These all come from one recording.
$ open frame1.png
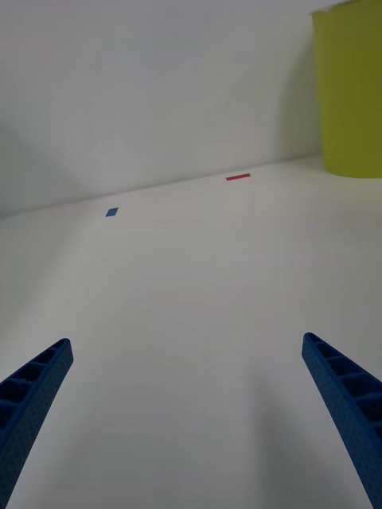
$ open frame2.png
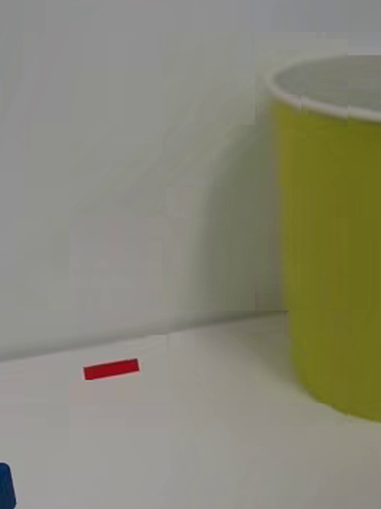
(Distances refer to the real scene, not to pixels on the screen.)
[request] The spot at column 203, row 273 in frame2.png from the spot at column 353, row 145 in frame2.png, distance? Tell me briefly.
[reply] The distance is about 22 centimetres.
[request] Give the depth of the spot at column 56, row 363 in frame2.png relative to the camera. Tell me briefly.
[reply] The depth is 49 centimetres.
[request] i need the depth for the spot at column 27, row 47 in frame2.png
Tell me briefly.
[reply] I'd say 39 centimetres.
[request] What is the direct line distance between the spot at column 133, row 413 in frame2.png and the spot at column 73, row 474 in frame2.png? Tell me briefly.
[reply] About 7 centimetres.
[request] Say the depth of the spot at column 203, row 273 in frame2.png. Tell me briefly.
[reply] Close to 51 centimetres.
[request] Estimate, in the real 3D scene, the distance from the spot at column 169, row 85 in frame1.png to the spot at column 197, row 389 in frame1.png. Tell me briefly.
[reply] Somewhere around 51 centimetres.
